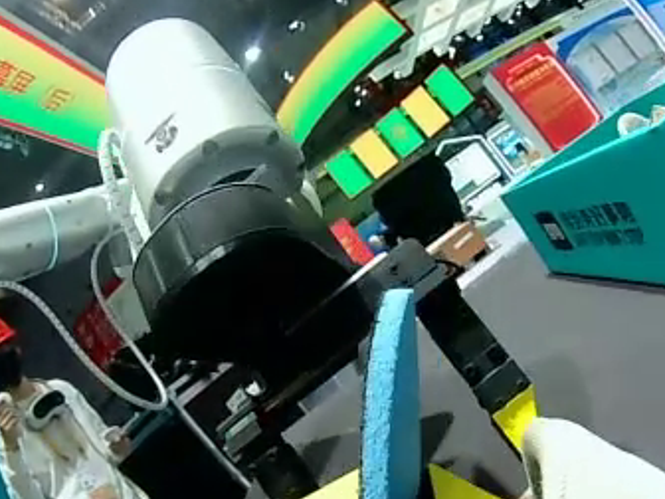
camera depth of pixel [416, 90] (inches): 292.6
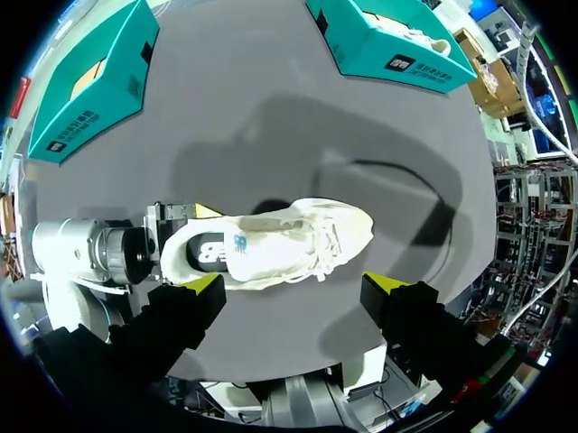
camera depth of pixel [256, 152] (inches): 11.3
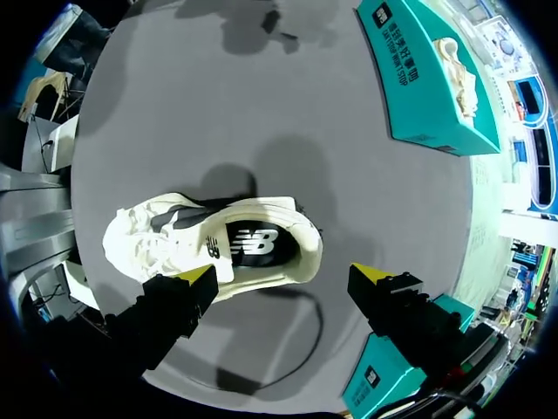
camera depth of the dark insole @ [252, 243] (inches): 7.9
